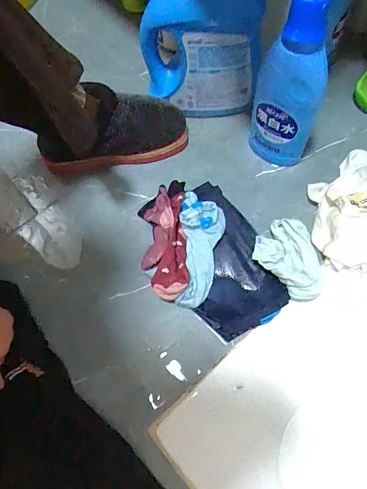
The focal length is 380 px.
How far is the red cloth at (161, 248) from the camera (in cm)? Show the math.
Endpoints: (161, 185), (168, 302)
Real size ≈ 16.4 cm
Size in pixels = √((168 − 161)² + (302 − 185)²) = 117 px
Depth = focal length × real size ÷ size in pixels = 380 × 16.4 ÷ 117 = 53.3 cm
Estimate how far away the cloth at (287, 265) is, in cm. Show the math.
Endpoints: (258, 235), (317, 297)
Real size ≈ 11.6 cm
Size in pixels = √((317 − 258)² + (297 − 235)²) = 86 px
Depth = focal length × real size ÷ size in pixels = 380 × 11.6 ÷ 86 = 51.3 cm
